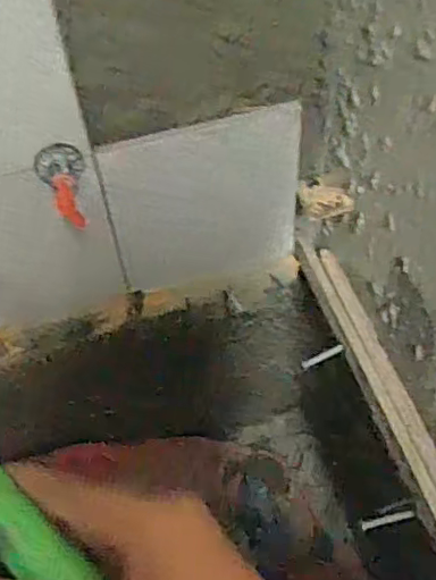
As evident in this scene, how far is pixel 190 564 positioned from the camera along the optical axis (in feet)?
0.851

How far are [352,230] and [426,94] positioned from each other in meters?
0.169

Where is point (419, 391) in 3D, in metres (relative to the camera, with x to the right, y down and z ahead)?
(0.144, 0.072, 0.467)

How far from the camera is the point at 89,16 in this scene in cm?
40.2

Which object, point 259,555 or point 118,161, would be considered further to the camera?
point 259,555

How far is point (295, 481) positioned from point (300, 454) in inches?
1.38

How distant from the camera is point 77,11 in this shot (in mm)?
396

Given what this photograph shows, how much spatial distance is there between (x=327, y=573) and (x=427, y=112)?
58.6 centimetres

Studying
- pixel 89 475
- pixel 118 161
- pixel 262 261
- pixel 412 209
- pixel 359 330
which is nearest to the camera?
pixel 412 209

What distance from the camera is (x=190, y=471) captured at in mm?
845

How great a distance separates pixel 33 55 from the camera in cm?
39.0

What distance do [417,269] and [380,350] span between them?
0.107m

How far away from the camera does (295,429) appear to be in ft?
2.777

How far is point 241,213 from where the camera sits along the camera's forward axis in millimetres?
536

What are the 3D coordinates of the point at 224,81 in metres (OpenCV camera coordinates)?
(0.004, -0.145, 0.465)

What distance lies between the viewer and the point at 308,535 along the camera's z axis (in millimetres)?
794

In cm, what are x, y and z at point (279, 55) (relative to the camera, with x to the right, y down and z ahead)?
(4.3, -16.1, 46.1)

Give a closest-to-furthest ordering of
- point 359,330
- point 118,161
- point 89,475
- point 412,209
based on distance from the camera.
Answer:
point 412,209 < point 118,161 < point 359,330 < point 89,475

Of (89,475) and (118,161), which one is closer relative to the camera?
(118,161)

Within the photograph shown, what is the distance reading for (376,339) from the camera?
523 mm

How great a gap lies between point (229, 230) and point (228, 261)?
0.040m

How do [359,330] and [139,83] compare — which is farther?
[359,330]

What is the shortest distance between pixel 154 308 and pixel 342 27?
10.94 inches
